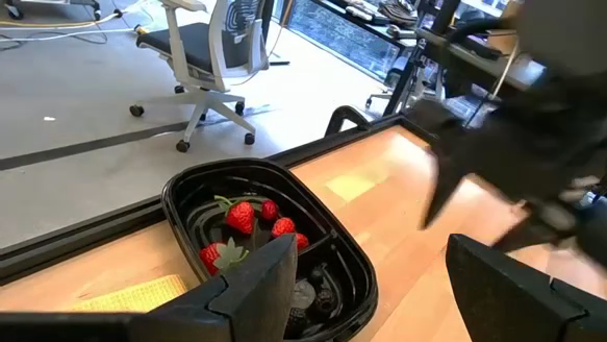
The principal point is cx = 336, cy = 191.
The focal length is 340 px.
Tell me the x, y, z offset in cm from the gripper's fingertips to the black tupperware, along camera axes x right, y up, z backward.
-1.2, -5.6, -24.9
